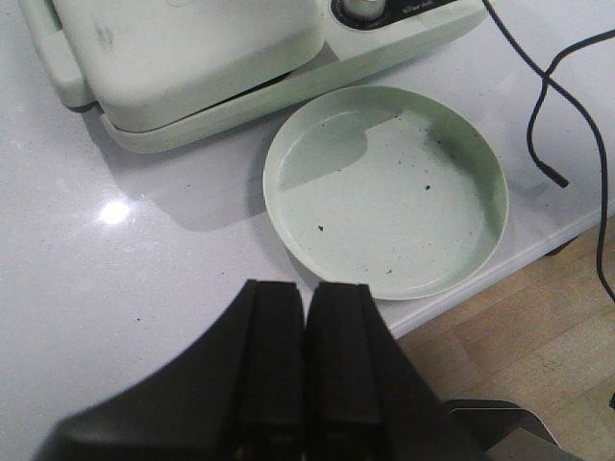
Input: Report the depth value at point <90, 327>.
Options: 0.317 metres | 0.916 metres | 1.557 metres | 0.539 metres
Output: 0.317 metres
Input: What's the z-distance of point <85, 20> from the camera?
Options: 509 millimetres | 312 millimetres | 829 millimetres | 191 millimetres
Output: 312 millimetres
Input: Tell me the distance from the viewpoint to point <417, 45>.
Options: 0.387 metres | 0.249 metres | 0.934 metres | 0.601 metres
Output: 0.387 metres
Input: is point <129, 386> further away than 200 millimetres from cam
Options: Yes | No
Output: Yes
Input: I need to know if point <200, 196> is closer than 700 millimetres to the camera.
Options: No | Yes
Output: Yes
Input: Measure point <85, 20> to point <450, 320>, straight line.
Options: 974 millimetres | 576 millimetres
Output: 974 millimetres
